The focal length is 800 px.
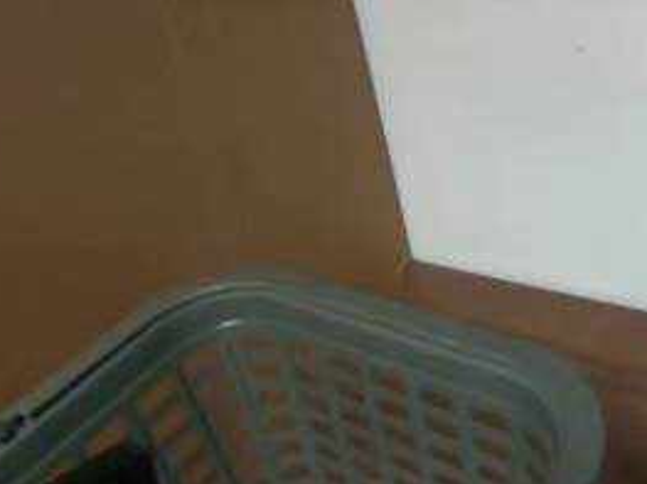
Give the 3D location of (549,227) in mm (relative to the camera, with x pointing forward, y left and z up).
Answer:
(806, -235, 15)

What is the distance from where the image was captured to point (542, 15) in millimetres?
680

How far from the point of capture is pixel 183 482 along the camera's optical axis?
0.544 metres

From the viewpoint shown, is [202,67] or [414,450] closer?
[414,450]

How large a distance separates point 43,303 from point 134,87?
170 mm

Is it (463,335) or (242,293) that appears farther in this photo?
(242,293)

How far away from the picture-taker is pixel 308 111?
778 millimetres

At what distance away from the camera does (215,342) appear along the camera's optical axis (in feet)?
1.745

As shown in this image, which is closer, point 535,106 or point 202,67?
point 202,67

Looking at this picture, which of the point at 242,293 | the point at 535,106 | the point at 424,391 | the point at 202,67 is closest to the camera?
the point at 424,391

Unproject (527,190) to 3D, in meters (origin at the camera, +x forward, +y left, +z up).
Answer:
(0.796, -0.209, 0.053)

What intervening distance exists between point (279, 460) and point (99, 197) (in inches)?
9.19

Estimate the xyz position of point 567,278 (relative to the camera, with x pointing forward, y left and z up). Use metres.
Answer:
(0.831, -0.261, -0.040)

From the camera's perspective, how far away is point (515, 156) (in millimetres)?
783

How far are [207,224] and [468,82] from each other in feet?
0.928

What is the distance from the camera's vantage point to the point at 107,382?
495mm

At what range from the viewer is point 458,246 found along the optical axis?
903 millimetres

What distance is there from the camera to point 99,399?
492mm

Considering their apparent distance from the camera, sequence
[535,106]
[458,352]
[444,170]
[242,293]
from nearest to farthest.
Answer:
[458,352] < [242,293] < [535,106] < [444,170]

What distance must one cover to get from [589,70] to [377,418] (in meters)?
0.377

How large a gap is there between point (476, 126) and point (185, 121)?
288 millimetres

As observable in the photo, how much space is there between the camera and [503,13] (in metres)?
0.703

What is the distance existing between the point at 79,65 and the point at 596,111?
1.404ft
